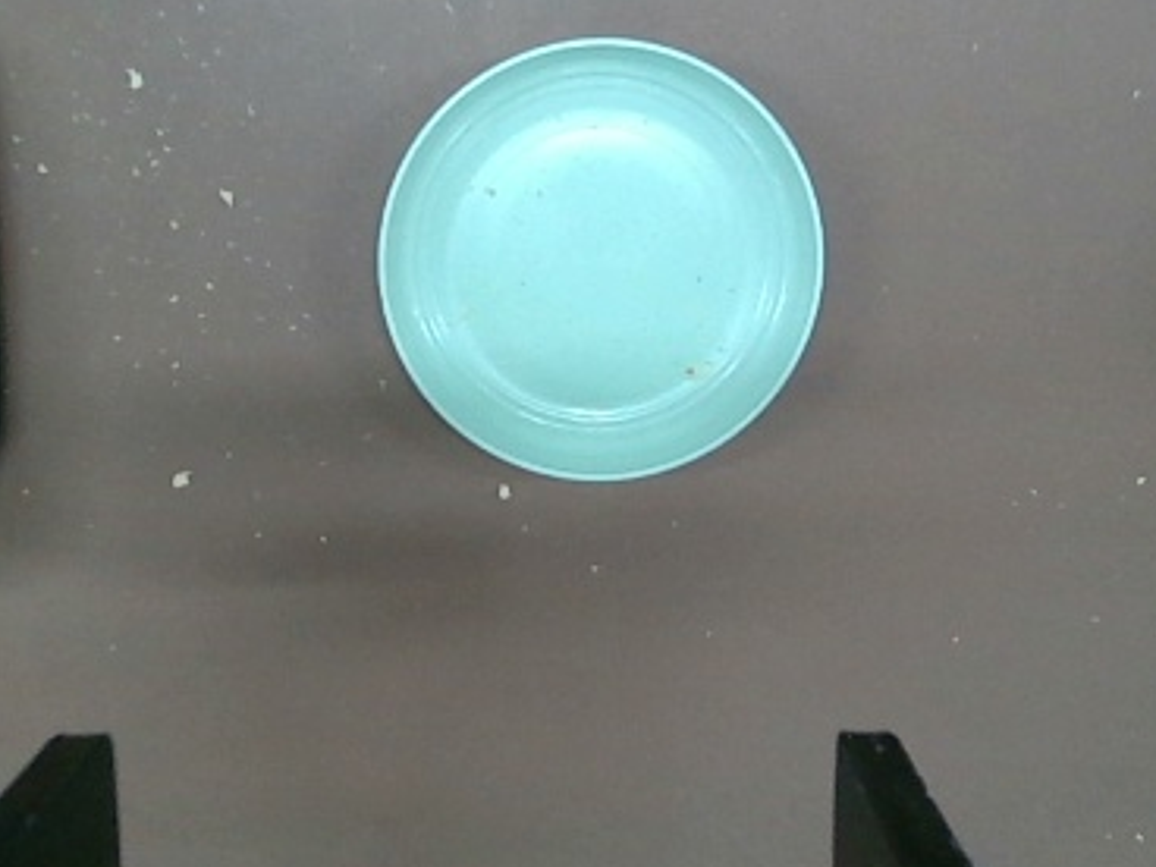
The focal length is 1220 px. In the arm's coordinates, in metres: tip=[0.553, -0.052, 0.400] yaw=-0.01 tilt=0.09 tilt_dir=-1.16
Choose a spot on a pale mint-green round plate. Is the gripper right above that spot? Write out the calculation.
Pale mint-green round plate: at (598, 237)
Where the gripper would land: (502, 286)
Gap right in the picture ≈ 0.045 m
Gap up in the picture ≈ 0.021 m
Picture right, in the arm's axes = (cos(yaw), sin(yaw)) = (cos(-0.01), sin(-0.01)) = (1.000, -0.010)
Picture up, in the arm's axes = (-sin(yaw), cos(yaw)) = (0.010, 1.000)
Move = gap right · picture right + gap up · picture up = 0.045 · (1.000, -0.010) + 0.021 · (0.010, 1.000) = (0.045, 0.021) m
New position = tip + move = (0.553, -0.052) + (0.045, 0.021) = (0.598, -0.031) m
Distance to move = √(0.045² + 0.021²) = 0.050 m
Lined up (within 0.02 m)? 0.050 ≥ 0.02, so no
